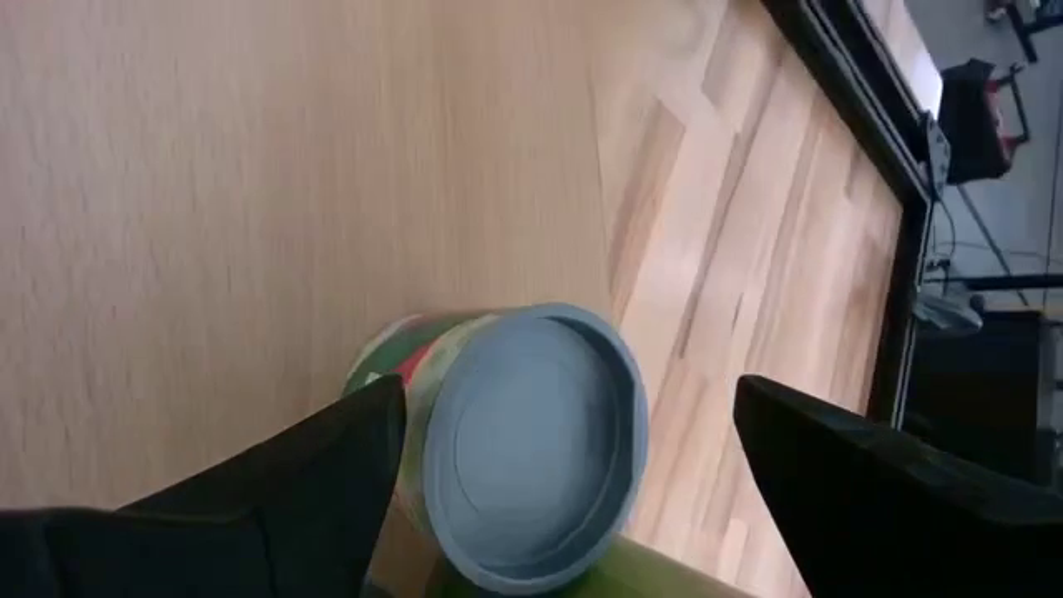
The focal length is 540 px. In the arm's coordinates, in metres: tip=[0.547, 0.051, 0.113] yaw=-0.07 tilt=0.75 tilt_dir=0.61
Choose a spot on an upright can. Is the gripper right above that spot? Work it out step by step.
Upright can: at (530, 446)
Going straight down, the gripper lands at: (511, 386)
Error right in the picture: about 0.007 m
Error up in the picture: about -0.016 m
Picture right, in the arm's axes = (cos(yaw), sin(yaw)) = (cos(-0.07), sin(-0.07)) = (0.998, -0.070)
Picture up, in the arm's axes = (-sin(yaw), cos(yaw)) = (0.070, 0.998)
Move = error right * picture right + error up * picture up = 0.007 * (0.998, -0.070) + (-0.016) * (0.070, 0.998) = (0.006, -0.016) m
Target = tip + move = (0.547, 0.051) + (0.006, -0.016) = (0.553, 0.035) m
Distance to move = sqrt(0.006^2 + (-0.016)^2) = 0.017 m
Lined up (within 0.02 m)? 0.017 < 0.02, so yes
